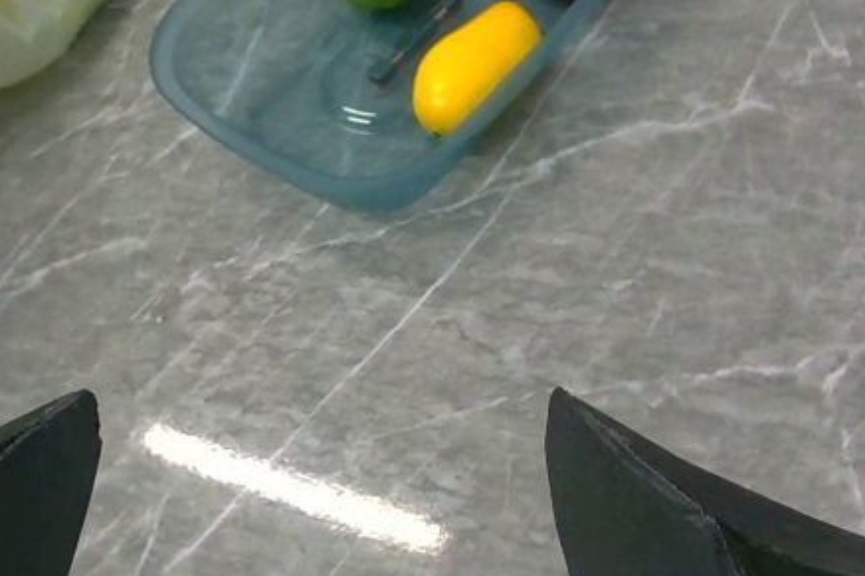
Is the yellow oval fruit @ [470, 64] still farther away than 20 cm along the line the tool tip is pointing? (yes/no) Yes
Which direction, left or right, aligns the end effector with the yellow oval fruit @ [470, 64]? Right
